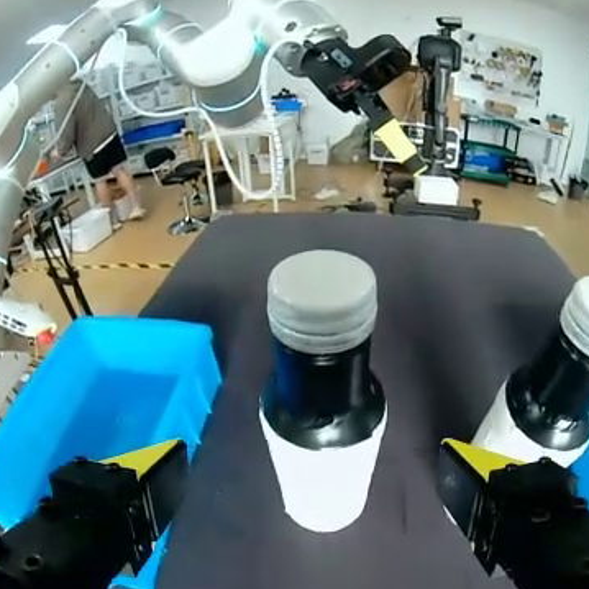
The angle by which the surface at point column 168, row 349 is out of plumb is 7 deg.
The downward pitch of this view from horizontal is 35 deg.
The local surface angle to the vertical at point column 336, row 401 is 5 deg.
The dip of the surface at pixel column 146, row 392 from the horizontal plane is 1 deg.
